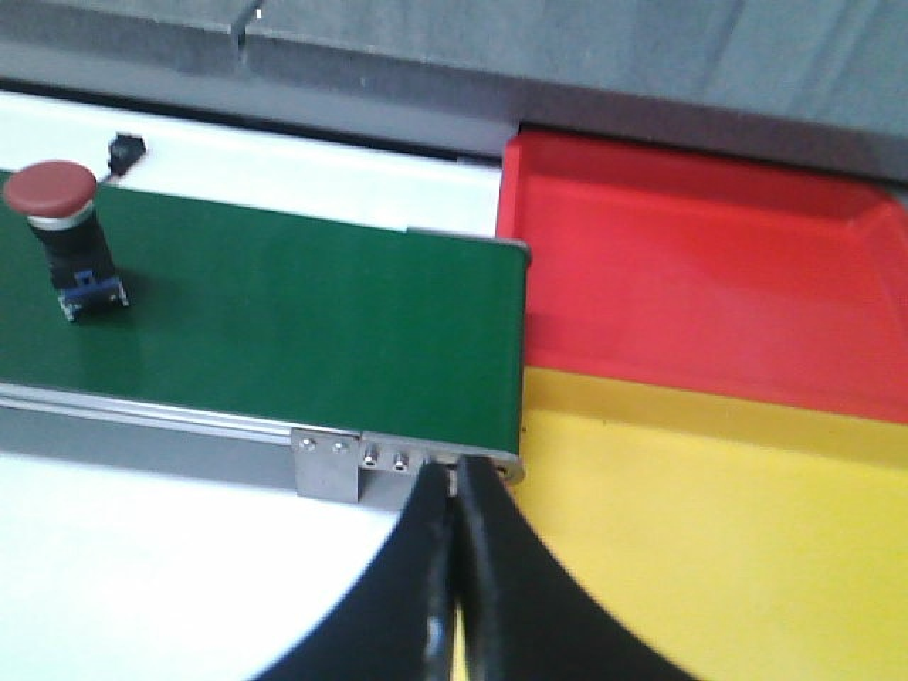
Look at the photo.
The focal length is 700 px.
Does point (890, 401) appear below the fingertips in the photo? no
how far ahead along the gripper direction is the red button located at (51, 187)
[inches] 8.0
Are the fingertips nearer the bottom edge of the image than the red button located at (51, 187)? yes
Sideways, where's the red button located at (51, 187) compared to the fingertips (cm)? left by 17.4
